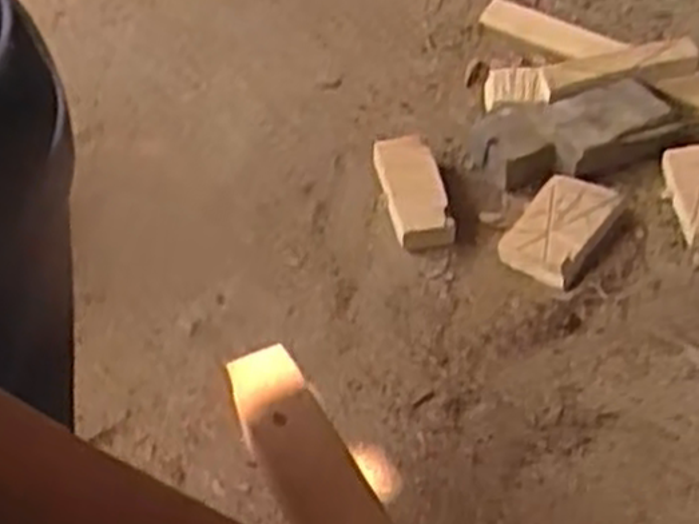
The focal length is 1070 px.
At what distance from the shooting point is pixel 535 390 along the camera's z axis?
714 millimetres

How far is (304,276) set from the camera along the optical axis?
80.5 cm

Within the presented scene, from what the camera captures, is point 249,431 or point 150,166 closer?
point 249,431

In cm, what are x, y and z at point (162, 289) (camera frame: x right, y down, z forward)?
(-14.2, 2.1, 80.9)

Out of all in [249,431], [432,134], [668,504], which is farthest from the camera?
[432,134]

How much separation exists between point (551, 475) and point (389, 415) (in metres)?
0.11

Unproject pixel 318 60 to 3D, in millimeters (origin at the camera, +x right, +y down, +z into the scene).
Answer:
(-29, -189, 1019)

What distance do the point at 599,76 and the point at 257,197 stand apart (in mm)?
307

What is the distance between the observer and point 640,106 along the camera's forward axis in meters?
0.85

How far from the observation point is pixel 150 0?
3.503ft

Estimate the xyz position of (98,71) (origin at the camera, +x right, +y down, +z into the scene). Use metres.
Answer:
(-0.242, -0.183, 1.041)

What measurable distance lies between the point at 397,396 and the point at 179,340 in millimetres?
162

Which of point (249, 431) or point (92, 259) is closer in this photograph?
point (249, 431)

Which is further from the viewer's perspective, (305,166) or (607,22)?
(607,22)

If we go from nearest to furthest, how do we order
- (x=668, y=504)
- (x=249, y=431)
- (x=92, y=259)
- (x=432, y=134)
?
(x=249, y=431) < (x=668, y=504) < (x=92, y=259) < (x=432, y=134)

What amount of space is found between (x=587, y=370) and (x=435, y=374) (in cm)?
10.4

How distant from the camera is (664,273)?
2.593 feet

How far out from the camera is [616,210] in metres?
0.81

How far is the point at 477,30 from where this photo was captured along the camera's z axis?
1001mm

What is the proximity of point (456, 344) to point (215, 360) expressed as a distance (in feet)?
0.55

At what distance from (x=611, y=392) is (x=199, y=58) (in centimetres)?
49.9

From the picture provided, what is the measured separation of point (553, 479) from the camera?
0.67 m

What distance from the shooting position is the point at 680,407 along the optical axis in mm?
703
